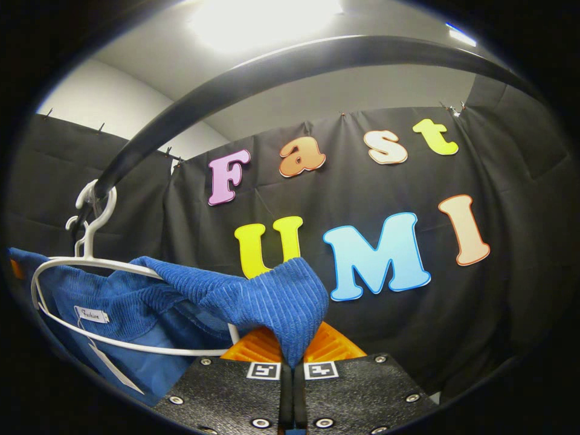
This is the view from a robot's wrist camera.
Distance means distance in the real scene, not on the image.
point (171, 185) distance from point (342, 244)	50 inches
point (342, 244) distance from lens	28 inches
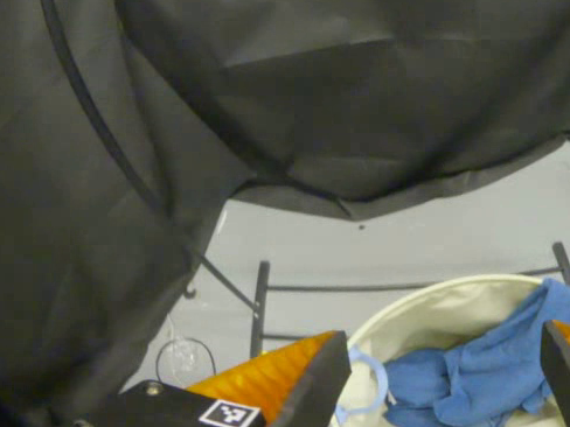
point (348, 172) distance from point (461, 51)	22 inches
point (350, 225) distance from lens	49 inches
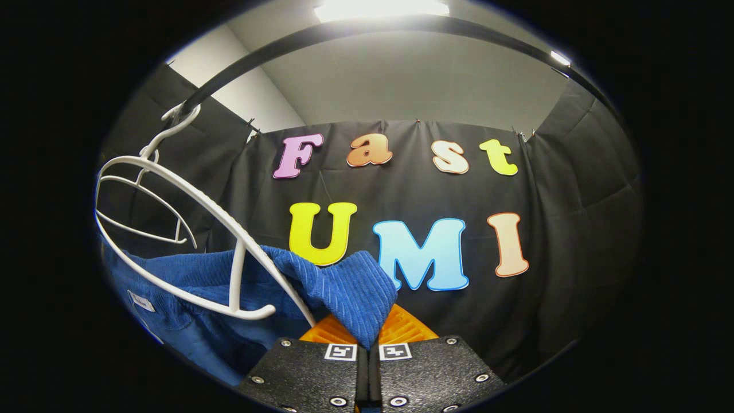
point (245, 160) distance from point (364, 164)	36 inches
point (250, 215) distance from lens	37 inches
